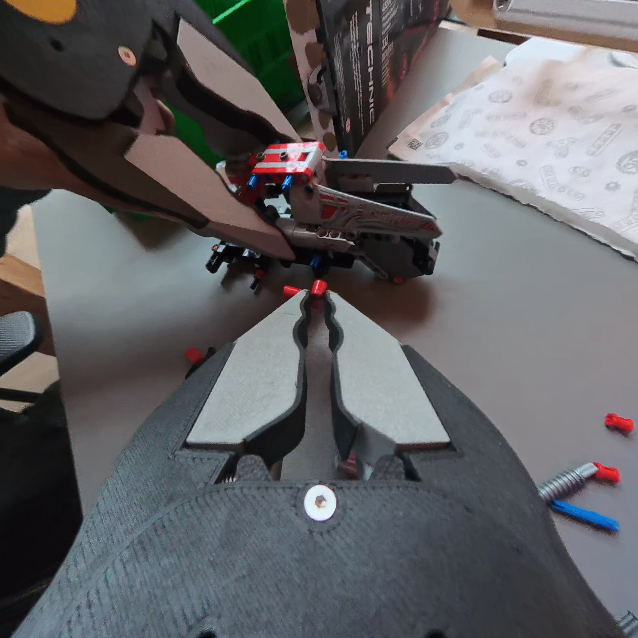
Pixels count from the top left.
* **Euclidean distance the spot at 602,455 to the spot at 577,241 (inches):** 5.5
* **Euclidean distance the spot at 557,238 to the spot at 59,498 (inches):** 16.8
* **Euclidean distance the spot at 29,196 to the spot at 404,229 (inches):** 9.1
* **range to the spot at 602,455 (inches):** 5.4
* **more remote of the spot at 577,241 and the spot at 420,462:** spot at 577,241
